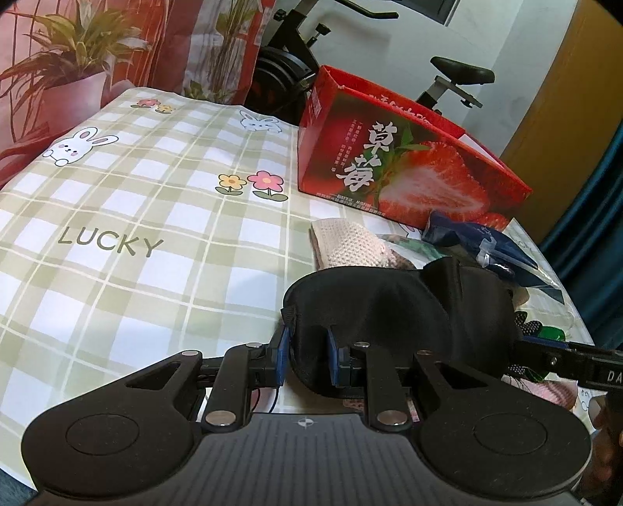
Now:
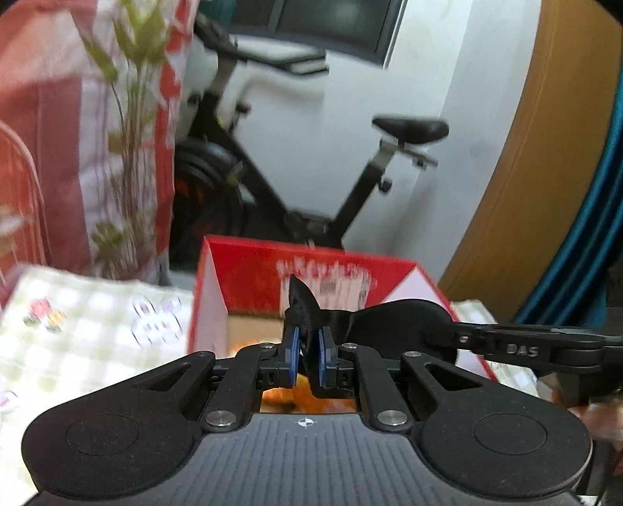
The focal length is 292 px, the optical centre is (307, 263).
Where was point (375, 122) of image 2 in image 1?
[434, 60]
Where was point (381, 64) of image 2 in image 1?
[442, 23]
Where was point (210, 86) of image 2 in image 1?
[295, 8]
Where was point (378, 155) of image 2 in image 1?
[433, 86]
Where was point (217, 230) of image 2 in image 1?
hidden
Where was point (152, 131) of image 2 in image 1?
[248, 27]
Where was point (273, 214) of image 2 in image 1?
hidden
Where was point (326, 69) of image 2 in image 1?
[396, 16]
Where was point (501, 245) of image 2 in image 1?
[529, 171]
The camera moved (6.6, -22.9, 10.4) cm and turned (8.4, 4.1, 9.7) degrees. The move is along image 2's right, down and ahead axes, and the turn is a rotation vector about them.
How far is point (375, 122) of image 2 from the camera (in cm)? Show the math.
Match in image 1: (434, 60)
Lens distortion: too large to triangulate
Estimated depth ≈ 81.1 cm
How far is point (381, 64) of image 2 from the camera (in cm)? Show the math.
Match in image 1: (442, 23)
Lens distortion: too large to triangulate
Estimated depth ≈ 95.8 cm
